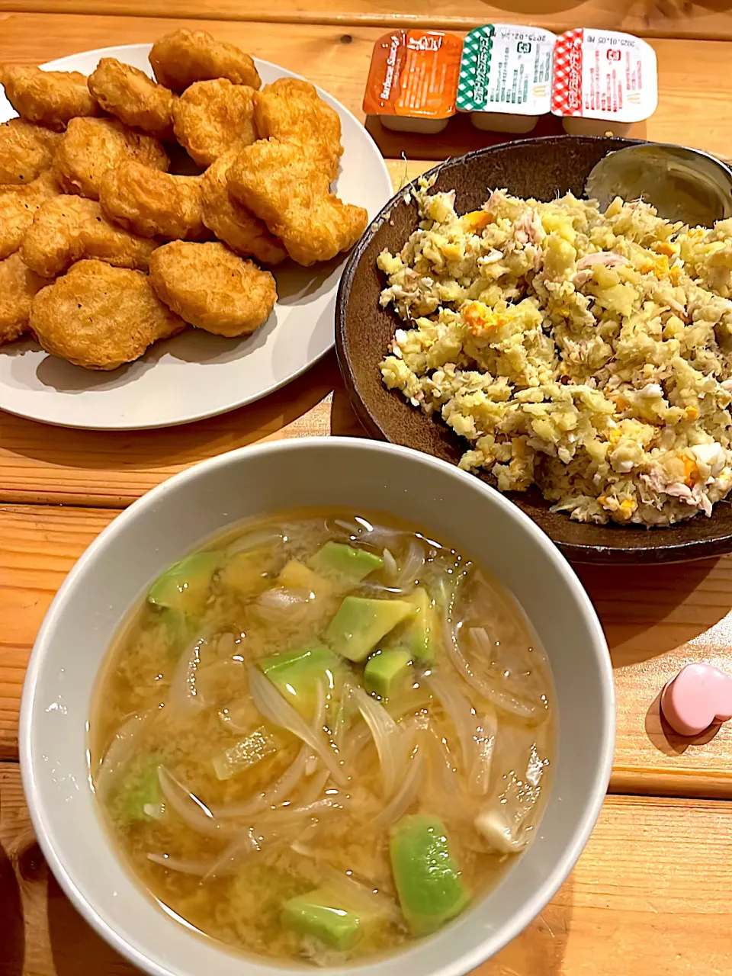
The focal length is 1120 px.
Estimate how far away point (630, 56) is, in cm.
46.6
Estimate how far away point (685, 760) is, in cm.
35.2
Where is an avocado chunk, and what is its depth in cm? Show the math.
Position in the image: (425, 874)
Opposite edges: (413, 814), (436, 930)
Apparent size = √((436 − 413)² + (930 − 814)²) = 118 px
True size ≈ 3.1 cm
Depth = focal length × true size ÷ apparent size = 1120 × 3.1 ÷ 118 = 29.4 cm
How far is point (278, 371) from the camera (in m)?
0.406
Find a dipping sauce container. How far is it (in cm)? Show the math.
Position in the image: (505, 76)
Opposite edges: (495, 131), (515, 24)
Apparent size = √((515 − 495)² + (131 − 24)²) = 109 px
True size ≈ 4.5 cm
Depth = focal length × true size ÷ apparent size = 1120 × 4.5 ÷ 109 = 46.2 cm
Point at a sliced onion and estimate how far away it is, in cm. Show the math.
Position in the image: (290, 720)
Opposite edges: (249, 669), (345, 778)
Apparent size = √((345 − 249)² + (778 − 669)²) = 145 px
True size ≈ 4.1 cm
Depth = focal length × true size ÷ apparent size = 1120 × 4.1 ÷ 145 = 31.7 cm
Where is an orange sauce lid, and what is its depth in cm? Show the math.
Position in the image: (414, 74)
Opposite edges: (363, 104), (462, 46)
Apparent size = √((462 − 363)² + (104 − 46)²) = 115 px
True size ≈ 4.8 cm
Depth = focal length × true size ÷ apparent size = 1120 × 4.8 ÷ 115 = 46.7 cm
